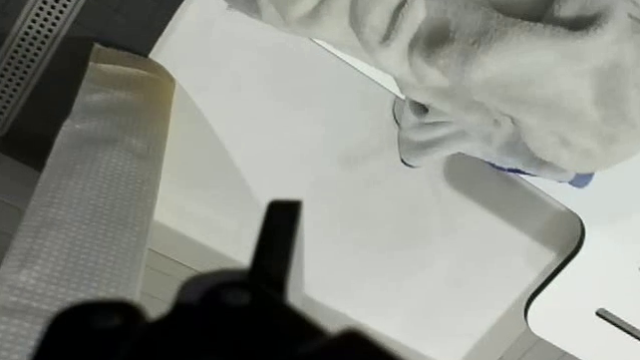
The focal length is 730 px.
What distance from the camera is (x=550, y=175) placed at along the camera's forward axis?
0.77m

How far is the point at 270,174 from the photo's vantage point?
140.9cm

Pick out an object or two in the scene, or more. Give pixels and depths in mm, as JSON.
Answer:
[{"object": "crumpled cream towel", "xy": [528, 18], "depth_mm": 615}, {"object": "white folding shower seat", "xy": [619, 225], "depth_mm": 959}]

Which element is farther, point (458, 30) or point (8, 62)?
point (8, 62)

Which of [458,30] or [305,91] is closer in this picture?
[458,30]

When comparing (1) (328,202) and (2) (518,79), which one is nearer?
(2) (518,79)

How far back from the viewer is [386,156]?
56.24 inches

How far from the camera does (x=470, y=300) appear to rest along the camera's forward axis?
1607 millimetres

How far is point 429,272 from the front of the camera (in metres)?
1.56

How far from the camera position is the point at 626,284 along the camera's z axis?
1.01 m

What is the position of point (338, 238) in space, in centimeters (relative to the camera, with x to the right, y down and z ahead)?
(3.9, 11.9, 149.6)

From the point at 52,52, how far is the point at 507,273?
1015 mm

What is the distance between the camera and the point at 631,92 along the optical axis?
62.5 cm

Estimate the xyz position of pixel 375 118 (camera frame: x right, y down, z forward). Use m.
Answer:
(0.107, -0.119, 1.391)

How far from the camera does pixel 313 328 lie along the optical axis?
10.8 cm

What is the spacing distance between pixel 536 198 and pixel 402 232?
0.29 metres

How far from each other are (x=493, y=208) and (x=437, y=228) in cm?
12.6

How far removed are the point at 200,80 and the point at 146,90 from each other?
0.17 metres
